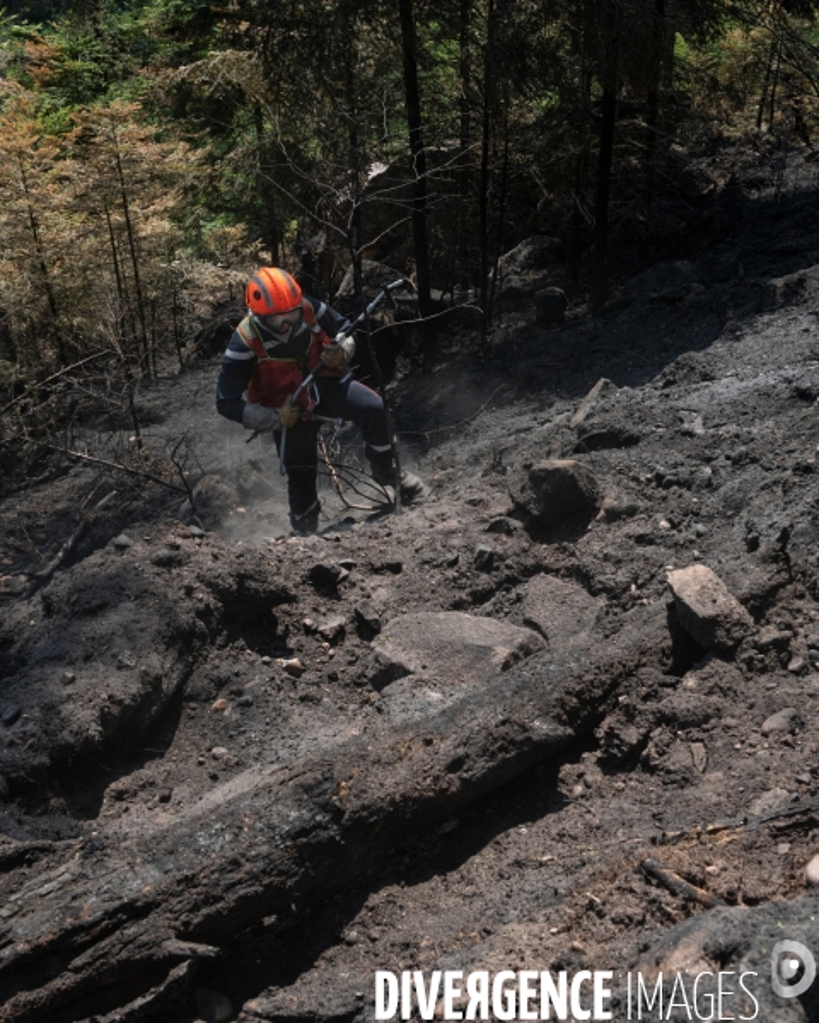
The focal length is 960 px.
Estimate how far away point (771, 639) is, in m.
4.352
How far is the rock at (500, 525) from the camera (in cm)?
634.4
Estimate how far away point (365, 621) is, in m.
5.641
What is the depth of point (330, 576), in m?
5.977
